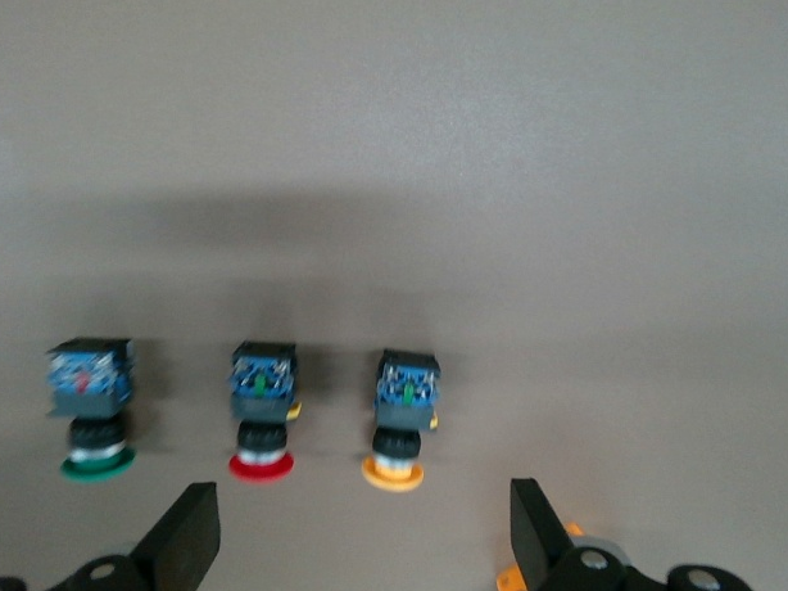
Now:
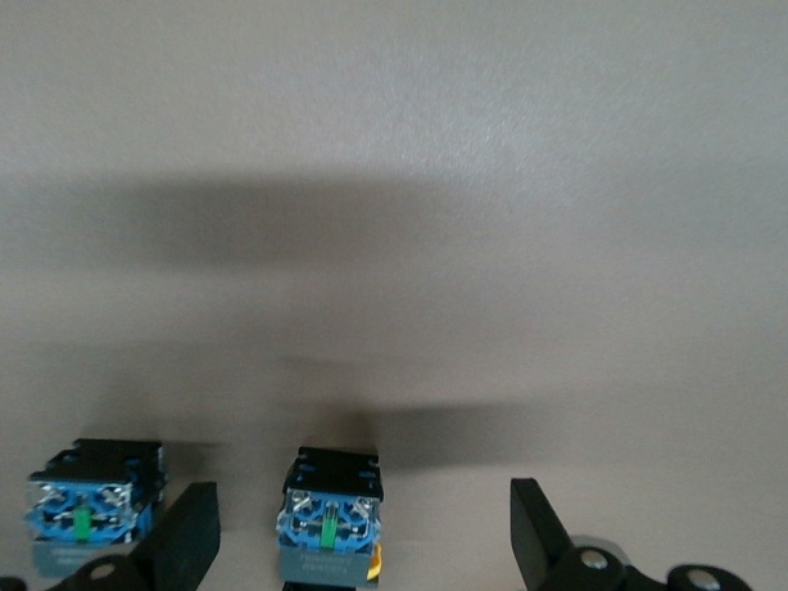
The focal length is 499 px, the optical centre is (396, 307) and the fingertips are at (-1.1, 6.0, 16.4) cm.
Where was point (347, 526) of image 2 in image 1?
[419, 391]
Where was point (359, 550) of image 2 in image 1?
[426, 408]
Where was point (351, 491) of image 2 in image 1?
[423, 365]
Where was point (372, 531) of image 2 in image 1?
[434, 395]
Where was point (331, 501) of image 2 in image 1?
[410, 373]
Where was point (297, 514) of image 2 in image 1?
[389, 382]
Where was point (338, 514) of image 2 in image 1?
[414, 383]
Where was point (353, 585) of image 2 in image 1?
[419, 430]
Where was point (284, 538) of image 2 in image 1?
[380, 398]
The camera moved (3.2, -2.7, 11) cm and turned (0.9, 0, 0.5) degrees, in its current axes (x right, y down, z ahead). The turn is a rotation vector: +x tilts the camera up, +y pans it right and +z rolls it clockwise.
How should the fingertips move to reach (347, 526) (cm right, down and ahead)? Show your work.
Same point in image 1: (419, 391)
Lens distortion: small
With the camera's turn undone = (419, 391) rotated by (-0.9, 0, -0.5) degrees = (420, 399)
Shift in y = 399 - 526 = -127 px
Pixels from centre = 399 - 307 = 92 px
Depth = (focal length · move down - pixels from centre · move ahead) / shift = (499 · (-2.7) - 92 · 11) / (-127) = (-1347.3 - 1012) / (-127) = -2359.3 / (-127) = 18.6 cm
Right of the camera = (x - centre x) · depth / focal length = (347 - 396) · 18.6 / 499 = -1.8 cm
Down from the camera = (y - centre y) · depth / focal length = (526 - 307) · 18.6 / 499 = 8.2 cm
From the fingertips = (right, down, depth) - fingertips = (-1.8, 8.2, 18.6) - (-1.1, 6.0, 16.4) = (-0.7, 2.2, 2.2) cm
Between the fingers? no
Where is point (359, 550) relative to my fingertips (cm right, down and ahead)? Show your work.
Same point in image 1: (426, 408)
Lens distortion: small
With the camera's turn undone = (426, 408) rotated by (-0.9, 0, -0.5) degrees = (427, 416)
Shift in y = 416 - 550 = -134 px
Pixels from centre = 416 - 307 = 109 px
Depth = (focal length · move down - pixels from centre · move ahead) / shift = (499 · (-2.7) - 109 · 11) / (-134) = (-1347.3 - 1199) / (-134) = -2546.3 / (-134) = 19.0 cm
Right of the camera = (x - centre x) · depth / focal length = (359 - 396) · 19.0 / 499 = -1.4 cm
Down from the camera = (y - centre y) · depth / focal length = (550 - 307) · 19.0 / 499 = 9.3 cm
From the fingertips = (right, down, depth) - fingertips = (-1.4, 9.3, 19.0) - (-1.1, 6.0, 16.4) = (-0.3, 3.3, 2.6) cm
Between the fingers? no
